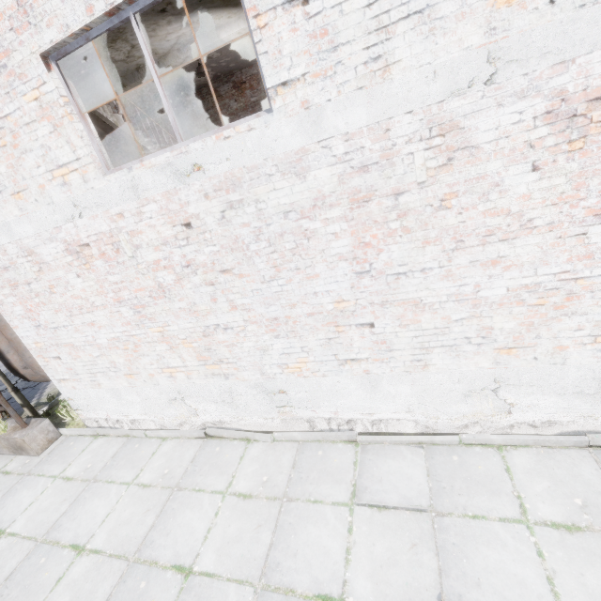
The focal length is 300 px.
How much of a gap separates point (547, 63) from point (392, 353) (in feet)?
10.9

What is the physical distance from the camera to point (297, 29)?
112 inches

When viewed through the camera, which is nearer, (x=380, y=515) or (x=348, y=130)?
(x=348, y=130)

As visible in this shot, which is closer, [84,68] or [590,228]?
[590,228]

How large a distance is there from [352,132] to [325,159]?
0.37 metres

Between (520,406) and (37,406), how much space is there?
12.1 m

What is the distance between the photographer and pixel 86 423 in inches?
283

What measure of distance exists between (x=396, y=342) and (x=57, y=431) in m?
8.23

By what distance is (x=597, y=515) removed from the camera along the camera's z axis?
328cm

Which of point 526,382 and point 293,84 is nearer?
point 293,84

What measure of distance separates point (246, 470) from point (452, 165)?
5.23m

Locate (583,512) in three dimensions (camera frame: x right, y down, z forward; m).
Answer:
(3.14, 2.35, 3.33)

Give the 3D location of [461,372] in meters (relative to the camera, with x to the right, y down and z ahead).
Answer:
(2.19, 0.98, 4.09)

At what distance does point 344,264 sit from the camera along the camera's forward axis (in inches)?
150

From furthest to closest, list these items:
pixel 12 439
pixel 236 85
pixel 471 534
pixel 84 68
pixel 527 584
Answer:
pixel 236 85 → pixel 12 439 → pixel 84 68 → pixel 471 534 → pixel 527 584

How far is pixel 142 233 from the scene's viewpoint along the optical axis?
434 cm

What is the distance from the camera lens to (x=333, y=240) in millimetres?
3695

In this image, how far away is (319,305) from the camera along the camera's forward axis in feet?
13.6

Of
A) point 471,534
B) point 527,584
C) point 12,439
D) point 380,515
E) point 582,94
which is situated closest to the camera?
point 582,94

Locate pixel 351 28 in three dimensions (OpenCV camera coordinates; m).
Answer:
(0.47, -2.49, 2.75)

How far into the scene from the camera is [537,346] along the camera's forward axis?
3670 mm

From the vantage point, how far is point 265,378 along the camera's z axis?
16.6ft

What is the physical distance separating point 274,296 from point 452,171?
8.49 ft
